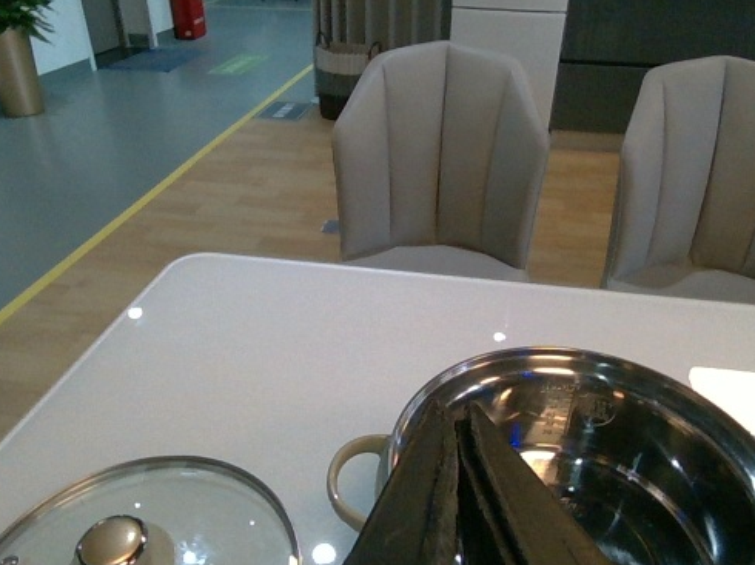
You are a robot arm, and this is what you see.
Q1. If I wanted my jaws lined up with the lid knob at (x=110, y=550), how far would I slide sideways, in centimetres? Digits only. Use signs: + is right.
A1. -19.3

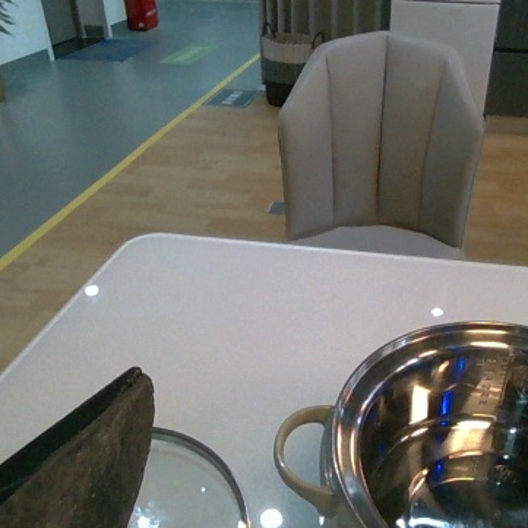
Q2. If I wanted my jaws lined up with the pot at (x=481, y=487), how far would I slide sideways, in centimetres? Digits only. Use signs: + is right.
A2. 10.3

